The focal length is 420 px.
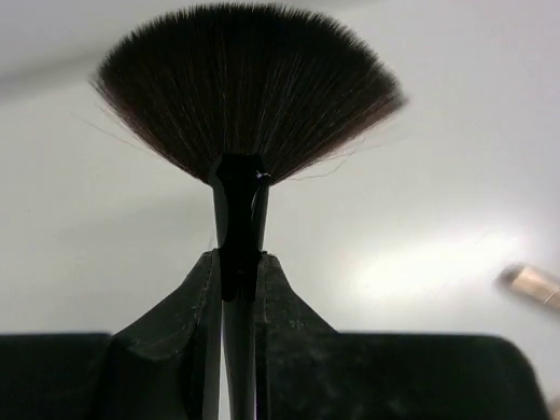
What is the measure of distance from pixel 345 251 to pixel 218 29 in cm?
32.2

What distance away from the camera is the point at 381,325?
1.295 ft

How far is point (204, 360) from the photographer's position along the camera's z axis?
0.278 ft

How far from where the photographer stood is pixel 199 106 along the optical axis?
4.30 inches

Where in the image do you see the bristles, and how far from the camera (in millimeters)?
(247,86), 108 millimeters

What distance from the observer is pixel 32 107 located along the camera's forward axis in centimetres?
44.4

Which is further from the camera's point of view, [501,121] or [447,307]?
[501,121]

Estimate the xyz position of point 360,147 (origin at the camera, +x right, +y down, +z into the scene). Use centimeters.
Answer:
(7.9, -6.3, 42.3)

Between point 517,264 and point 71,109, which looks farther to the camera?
point 71,109

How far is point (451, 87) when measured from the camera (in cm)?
43.0

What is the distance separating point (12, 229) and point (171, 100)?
403mm

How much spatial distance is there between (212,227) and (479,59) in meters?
0.319

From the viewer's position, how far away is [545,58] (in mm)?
431

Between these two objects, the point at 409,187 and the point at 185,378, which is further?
the point at 409,187

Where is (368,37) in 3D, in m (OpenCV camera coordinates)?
(0.092, -0.180, 0.441)

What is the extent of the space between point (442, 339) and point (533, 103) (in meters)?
0.471

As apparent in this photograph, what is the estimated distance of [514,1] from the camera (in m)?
0.442

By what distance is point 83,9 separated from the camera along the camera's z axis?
36.1 cm
